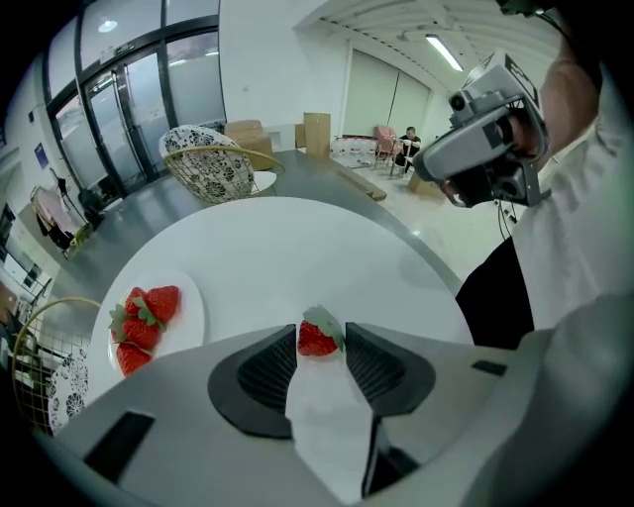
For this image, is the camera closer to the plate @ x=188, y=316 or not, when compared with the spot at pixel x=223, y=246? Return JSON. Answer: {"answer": true}
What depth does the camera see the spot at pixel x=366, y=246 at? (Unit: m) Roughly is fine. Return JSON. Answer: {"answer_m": 0.19}
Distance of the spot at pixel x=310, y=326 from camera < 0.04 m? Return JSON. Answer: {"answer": false}
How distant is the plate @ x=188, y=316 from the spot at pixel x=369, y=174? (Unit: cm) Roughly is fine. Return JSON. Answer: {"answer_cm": 330}
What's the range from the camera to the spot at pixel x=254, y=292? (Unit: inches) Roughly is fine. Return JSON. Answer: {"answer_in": 5}
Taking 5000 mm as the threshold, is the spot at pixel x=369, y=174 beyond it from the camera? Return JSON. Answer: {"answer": false}
